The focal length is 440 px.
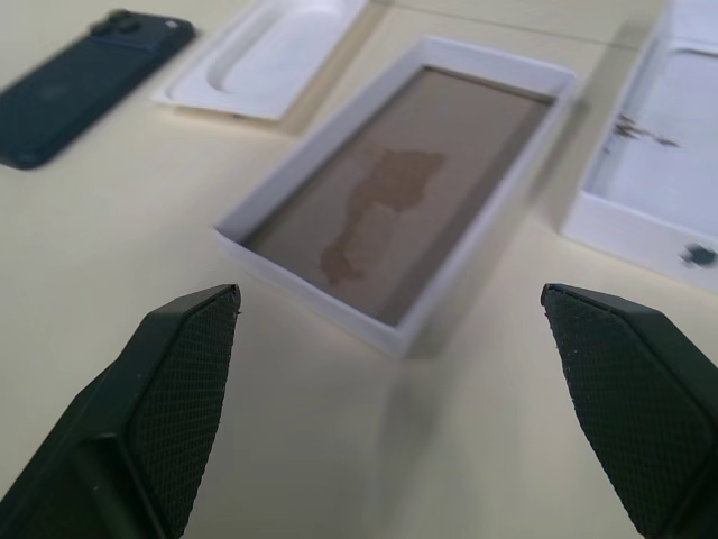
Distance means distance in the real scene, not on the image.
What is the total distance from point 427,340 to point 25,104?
0.295m

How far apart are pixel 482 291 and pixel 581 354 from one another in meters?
0.076

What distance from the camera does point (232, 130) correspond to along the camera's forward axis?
0.243m

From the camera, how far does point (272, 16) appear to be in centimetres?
31.4

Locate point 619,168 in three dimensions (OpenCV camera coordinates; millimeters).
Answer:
(116, -44, 190)

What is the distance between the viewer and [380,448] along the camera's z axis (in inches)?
5.40

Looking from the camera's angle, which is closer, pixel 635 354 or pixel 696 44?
pixel 635 354

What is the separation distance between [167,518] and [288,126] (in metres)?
0.210

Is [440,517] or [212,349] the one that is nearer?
[212,349]

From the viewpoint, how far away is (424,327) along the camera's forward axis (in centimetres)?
15.6

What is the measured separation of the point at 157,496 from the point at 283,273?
106 mm

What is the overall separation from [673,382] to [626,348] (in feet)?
0.034

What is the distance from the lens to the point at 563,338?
0.307 feet

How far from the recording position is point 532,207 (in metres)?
0.183

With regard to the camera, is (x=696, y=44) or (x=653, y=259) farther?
(x=696, y=44)

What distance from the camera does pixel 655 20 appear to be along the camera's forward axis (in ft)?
0.841

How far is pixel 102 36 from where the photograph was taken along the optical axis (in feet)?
1.038

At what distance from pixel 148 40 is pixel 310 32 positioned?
11.3 centimetres

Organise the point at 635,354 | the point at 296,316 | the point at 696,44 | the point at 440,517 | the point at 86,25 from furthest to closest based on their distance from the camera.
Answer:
the point at 86,25
the point at 696,44
the point at 296,316
the point at 440,517
the point at 635,354

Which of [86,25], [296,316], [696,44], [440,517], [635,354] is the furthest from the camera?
[86,25]

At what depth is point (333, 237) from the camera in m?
0.187

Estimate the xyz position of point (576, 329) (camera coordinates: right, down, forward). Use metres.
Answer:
(0.045, 0.012, 0.088)

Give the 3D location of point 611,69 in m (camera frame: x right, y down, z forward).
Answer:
(0.138, -0.107, 0.233)
